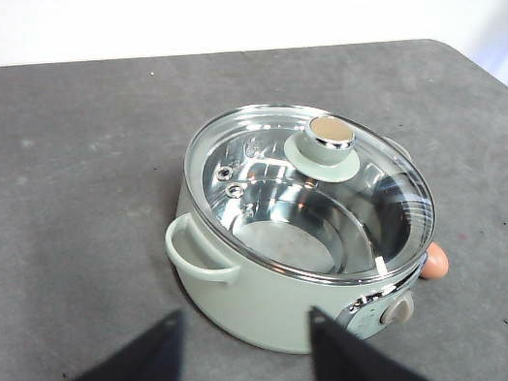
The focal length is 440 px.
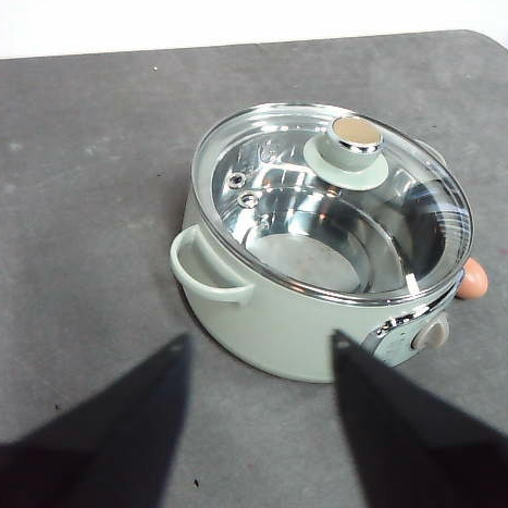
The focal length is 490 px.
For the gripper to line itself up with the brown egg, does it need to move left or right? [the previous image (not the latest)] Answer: Right
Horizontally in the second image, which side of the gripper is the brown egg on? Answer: Right
